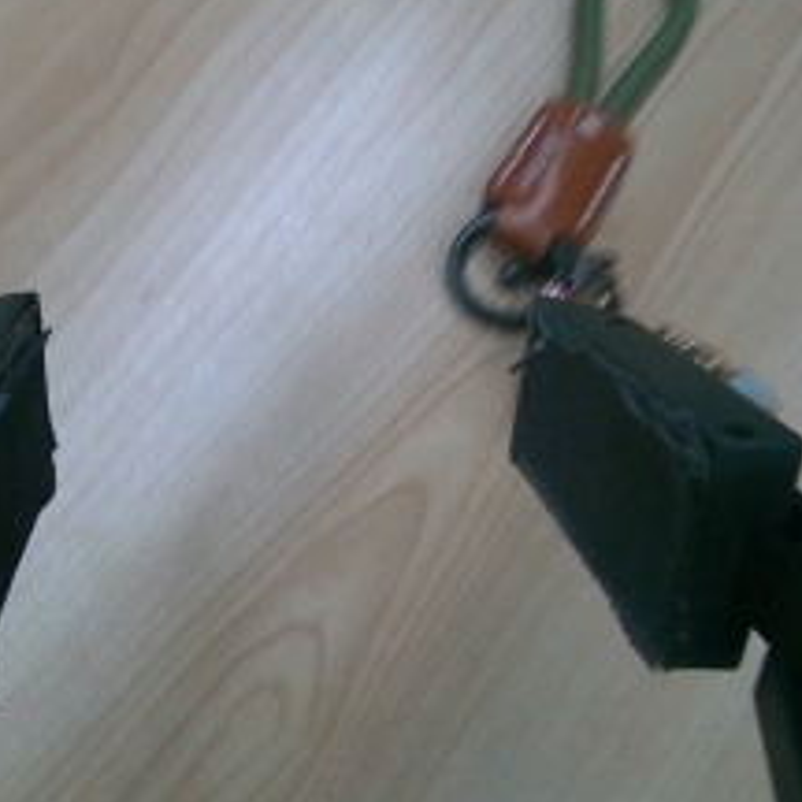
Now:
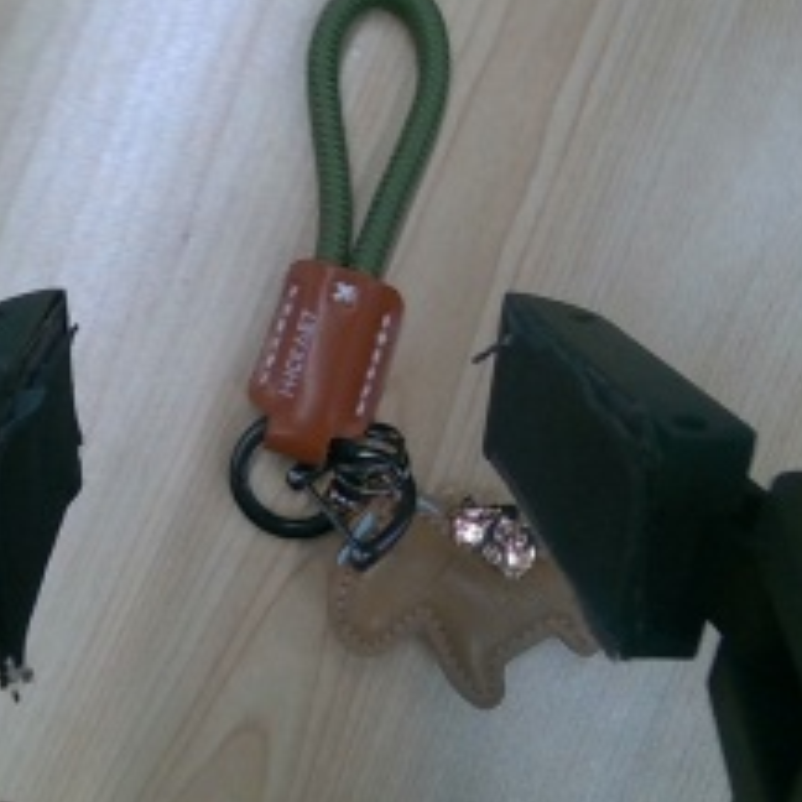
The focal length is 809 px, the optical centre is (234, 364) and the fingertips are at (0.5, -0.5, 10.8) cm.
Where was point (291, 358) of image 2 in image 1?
[532, 165]
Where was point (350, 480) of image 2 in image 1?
[560, 284]
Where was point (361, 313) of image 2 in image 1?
[599, 149]
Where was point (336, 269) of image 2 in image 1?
[583, 109]
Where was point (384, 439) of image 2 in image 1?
[594, 266]
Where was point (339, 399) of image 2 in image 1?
[570, 205]
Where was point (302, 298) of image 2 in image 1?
[551, 123]
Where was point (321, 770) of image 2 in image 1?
[473, 548]
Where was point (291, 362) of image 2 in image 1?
[532, 168]
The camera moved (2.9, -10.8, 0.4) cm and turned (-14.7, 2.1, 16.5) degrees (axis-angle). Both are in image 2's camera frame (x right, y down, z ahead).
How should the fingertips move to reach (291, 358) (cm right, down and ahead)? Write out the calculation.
Match in image 1: (532, 165)
Lens distortion: small
Corrected for the turn = (532, 165) rotated by (14.7, -2.1, -16.5) degrees = (425, -153)
Disparity in y = -153 - 358 = -511 px
Pixels from centre = -153 - 364 = -517 px
Depth = (focal length × move down - pixels from centre × move ahead) / disparity = (809 × (-10.8) - (-517) × 0.4) / (-511) = (-8737.2 - (-206.8)) / (-511) = -8530.4 / (-511) = 16.7 cm
Right of the camera = (x - centre x) × depth / focal length = (291 - 234) × 16.7 / 809 = 1.2 cm
Down from the camera = (y - centre y) × depth / focal length = (358 - 364) × 16.7 / 809 = -0.1 cm
From the fingertips = (right, down, depth) - fingertips = (1.2, -0.1, 16.7) - (0.5, -0.5, 10.8) = (0.7, 0.4, 5.9) cm
Between the fingers? no
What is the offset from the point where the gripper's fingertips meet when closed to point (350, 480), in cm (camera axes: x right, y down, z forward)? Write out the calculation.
Match in image 1: (560, 284)
Lens distortion: small
Corrected for the turn = (560, 284) rotated by (14.7, -2.1, -16.5) degrees = (480, -24)
Disparity in y = -24 - 480 = -504 px
Pixels from centre = -24 - 364 = -388 px
Depth = (focal length × move down - pixels from centre × move ahead) / disparity = (809 × (-10.8) - (-388) × 0.4) / (-504) = (-8737.2 - (-155.2)) / (-504) = -8582 / (-504) = 17.0 cm
Right of the camera = (x - centre x) × depth / focal length = (350 - 234) × 17.0 / 809 = 2.4 cm
Down from the camera = (y - centre y) × depth / focal length = (480 - 364) × 17.0 / 809 = 2.4 cm
From the fingertips = (right, down, depth) - fingertips = (2.4, 2.4, 17.0) - (0.5, -0.5, 10.8) = (1.9, 2.9, 6.2) cm
Between the fingers? no
